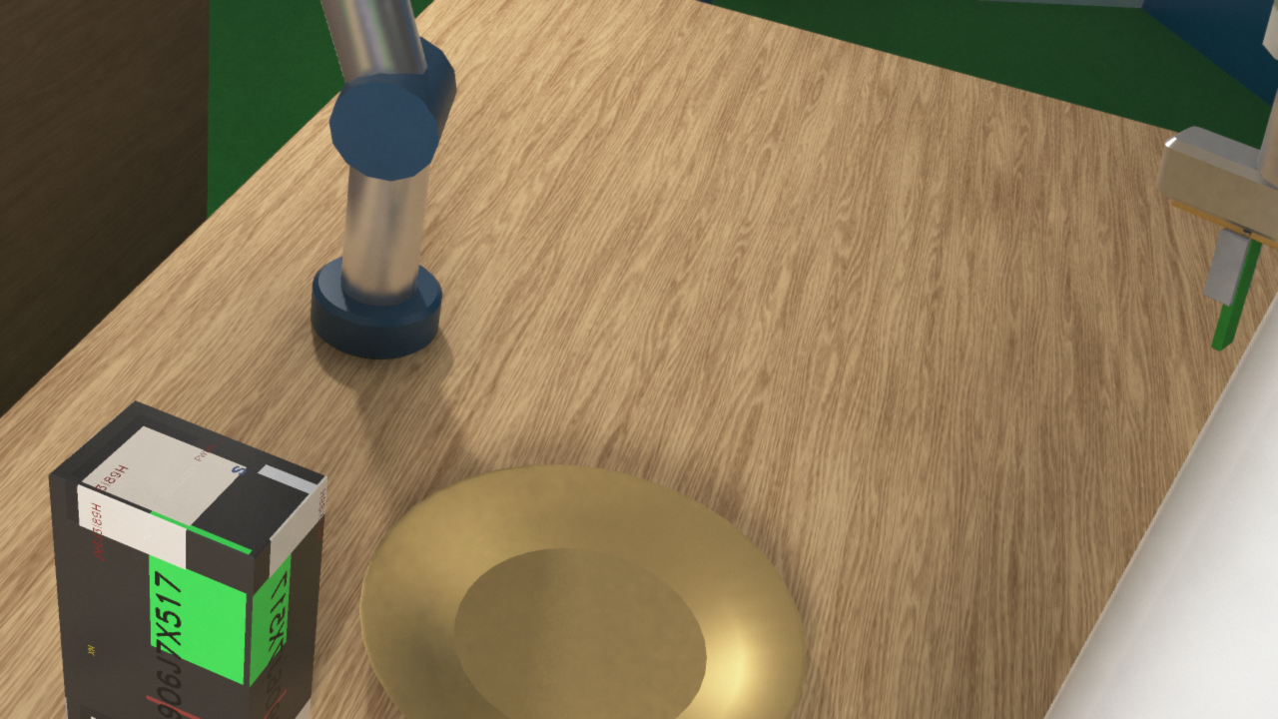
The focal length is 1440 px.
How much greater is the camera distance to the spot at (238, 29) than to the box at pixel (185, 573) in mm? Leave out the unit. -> 2459
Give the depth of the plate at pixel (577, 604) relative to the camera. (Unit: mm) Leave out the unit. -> 844
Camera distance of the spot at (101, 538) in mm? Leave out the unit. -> 631
